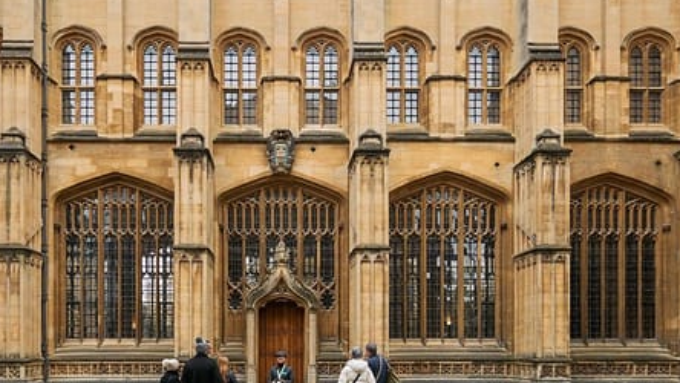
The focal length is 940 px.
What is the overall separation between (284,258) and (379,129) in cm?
406

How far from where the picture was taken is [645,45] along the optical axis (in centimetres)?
2625

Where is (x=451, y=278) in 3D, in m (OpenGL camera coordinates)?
(2.95, -2.29, -25.49)

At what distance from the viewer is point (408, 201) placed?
2549cm

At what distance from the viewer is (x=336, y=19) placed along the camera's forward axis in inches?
1004

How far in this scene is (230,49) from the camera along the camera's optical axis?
2562 cm

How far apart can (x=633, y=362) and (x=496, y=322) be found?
3.59 metres

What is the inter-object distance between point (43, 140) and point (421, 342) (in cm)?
1129

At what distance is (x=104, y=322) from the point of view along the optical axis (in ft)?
80.8

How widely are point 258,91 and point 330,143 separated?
2.48 m

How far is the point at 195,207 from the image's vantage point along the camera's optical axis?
23.2 metres

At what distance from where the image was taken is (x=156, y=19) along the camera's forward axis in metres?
25.2

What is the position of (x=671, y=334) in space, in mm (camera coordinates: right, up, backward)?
(8691, -3733, -25456)

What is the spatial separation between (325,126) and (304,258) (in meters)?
3.61

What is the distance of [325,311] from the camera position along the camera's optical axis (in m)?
24.5

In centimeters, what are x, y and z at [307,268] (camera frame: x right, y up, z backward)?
(-90, -205, -2524)

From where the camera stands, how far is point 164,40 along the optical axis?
83.4 ft

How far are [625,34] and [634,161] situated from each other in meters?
3.50
